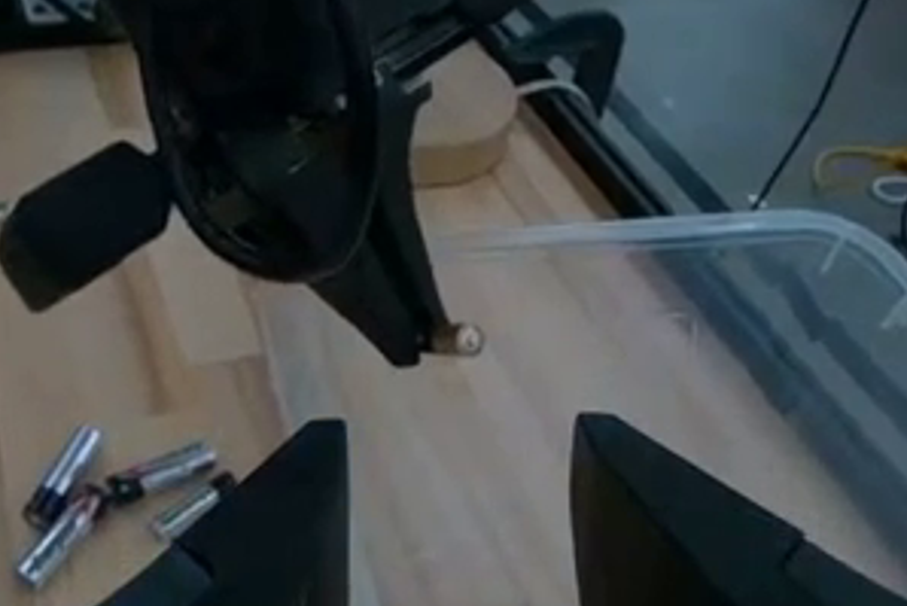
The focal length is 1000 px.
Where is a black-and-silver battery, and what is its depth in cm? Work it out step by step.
Position in the image: (80, 449)
Edges: (33, 526), (93, 430)
Size in the image = sqrt((93 - 33)^2 + (526 - 430)^2) = 113 px
Actual size ≈ 4.9 cm
Distance from the camera = focal length * actual size / size in the image = 1000 * 4.9 / 113 = 43.4 cm
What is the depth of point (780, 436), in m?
0.510
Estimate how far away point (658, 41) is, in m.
2.617
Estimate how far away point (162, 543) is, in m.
0.424
